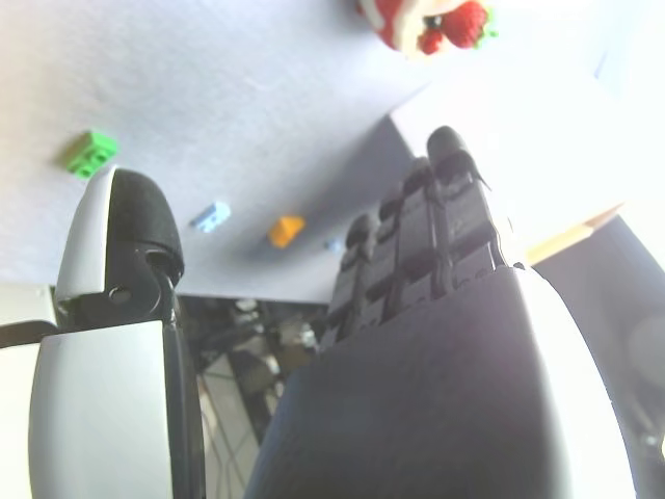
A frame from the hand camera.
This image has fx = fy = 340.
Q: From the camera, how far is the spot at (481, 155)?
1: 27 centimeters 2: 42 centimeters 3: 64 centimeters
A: 1: 27 centimeters
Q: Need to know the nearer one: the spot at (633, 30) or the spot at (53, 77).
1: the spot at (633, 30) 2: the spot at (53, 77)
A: 2: the spot at (53, 77)
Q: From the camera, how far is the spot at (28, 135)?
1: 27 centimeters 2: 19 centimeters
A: 2: 19 centimeters
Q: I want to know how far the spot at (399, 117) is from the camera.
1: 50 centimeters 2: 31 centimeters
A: 2: 31 centimeters
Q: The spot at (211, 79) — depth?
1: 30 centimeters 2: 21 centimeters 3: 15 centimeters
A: 2: 21 centimeters
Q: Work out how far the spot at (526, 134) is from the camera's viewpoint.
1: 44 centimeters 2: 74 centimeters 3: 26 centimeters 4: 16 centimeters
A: 3: 26 centimeters
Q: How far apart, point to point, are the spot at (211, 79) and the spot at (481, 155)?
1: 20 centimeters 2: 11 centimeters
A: 1: 20 centimeters
